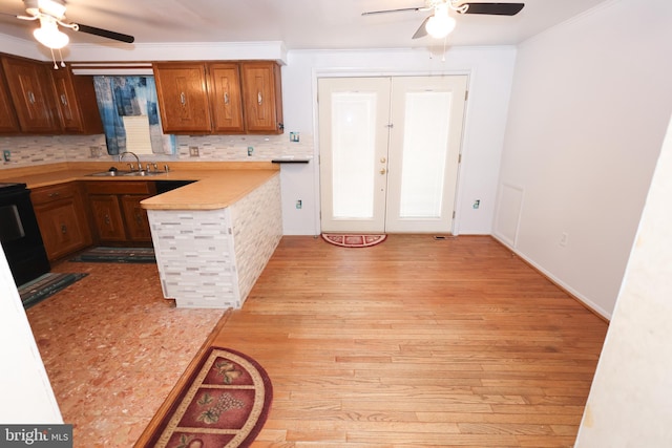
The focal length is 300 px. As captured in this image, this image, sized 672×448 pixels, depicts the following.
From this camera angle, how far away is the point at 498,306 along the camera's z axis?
8.38ft

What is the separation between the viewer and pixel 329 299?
8.81 ft

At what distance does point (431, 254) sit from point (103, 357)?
127 inches

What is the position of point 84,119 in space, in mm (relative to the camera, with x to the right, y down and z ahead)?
(-3125, -1305, 3676)

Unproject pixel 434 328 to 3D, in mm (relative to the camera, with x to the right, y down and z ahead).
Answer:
(756, 808, 2277)

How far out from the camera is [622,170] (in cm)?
227

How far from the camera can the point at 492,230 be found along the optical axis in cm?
418

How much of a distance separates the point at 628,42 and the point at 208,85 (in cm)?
390

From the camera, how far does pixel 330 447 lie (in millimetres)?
1438

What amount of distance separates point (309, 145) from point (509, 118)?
102 inches

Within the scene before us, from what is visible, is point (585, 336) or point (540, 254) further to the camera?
point (540, 254)

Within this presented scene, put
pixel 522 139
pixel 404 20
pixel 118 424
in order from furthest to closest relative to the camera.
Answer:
pixel 522 139 → pixel 404 20 → pixel 118 424

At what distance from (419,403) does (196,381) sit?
133 cm

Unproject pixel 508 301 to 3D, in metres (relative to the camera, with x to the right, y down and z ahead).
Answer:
(1.54, 0.69, 2.63)

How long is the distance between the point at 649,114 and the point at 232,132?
12.5 feet

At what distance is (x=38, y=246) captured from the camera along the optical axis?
298 cm

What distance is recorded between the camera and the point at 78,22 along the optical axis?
283cm

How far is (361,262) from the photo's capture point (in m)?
3.40

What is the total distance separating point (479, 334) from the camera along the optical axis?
222cm

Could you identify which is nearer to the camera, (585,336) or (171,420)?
(171,420)

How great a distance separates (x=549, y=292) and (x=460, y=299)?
90 cm

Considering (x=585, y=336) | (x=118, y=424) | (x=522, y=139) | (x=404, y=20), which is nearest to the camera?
(x=118, y=424)

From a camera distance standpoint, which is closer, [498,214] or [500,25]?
[500,25]
